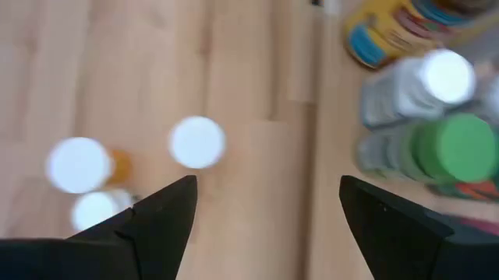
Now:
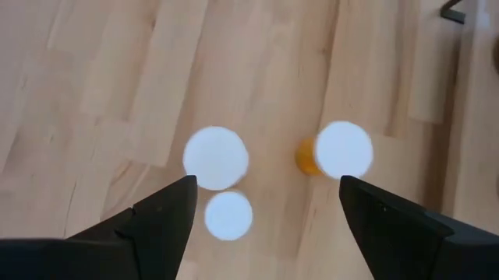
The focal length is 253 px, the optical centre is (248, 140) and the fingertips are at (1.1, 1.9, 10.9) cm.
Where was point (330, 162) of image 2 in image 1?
[186, 155]
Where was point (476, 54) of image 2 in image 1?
[327, 39]
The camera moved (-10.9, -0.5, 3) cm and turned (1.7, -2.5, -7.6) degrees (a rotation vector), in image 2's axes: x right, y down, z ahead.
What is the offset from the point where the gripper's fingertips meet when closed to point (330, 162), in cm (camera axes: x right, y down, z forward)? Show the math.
Match in image 1: (186, 155)
Lens distortion: small
Without the rotation = (186, 155) rotated by (-1.7, 2.5, 7.6) degrees = (196, 155)
Disparity in x = 196 - 330 = -134 px
Pixels from centre = 196 - 248 = -52 px
Depth = (focal length · move right - pixels from centre · move ahead) / disparity = (253 · (-10.9) - (-52) · 3) / (-134) = (-2757.7 - (-156)) / (-134) = -2601.7 / (-134) = 19.4 cm
Right of the camera = (x - centre x) · depth / focal length = (330 - 248) · 19.4 / 253 = 6.3 cm
Down from the camera = (y - centre y) · depth / focal length = (162 - 140) · 19.4 / 253 = 1.7 cm
Offset = (right, down, depth) - fingertips = (6.3, 1.7, 19.4) - (1.1, 1.9, 10.9) = (5.2, -0.2, 8.5) cm
Is that point where the fingertips would close? no
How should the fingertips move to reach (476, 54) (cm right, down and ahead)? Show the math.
Match in image 1: (327, 39)
Lens distortion: small
Without the rotation = (327, 39) rotated by (-1.7, 2.5, 7.6) degrees = (351, 58)
Disparity in x = 351 - 476 = -125 px
Pixels from centre = 351 - 248 = 103 px
Depth = (focal length · move right - pixels from centre · move ahead) / disparity = (253 · (-10.9) - 103 · 3) / (-125) = (-2757.7 - 309) / (-125) = -3066.7 / (-125) = 24.5 cm
Right of the camera ≈ 22.4 cm
Down from the camera ≈ -8.5 cm
Offset = (right, down, depth) - fingertips = (22.4, -8.5, 24.5) - (1.1, 1.9, 10.9) = (21.3, -10.4, 13.6) cm
Is that point where the fingertips would close? no
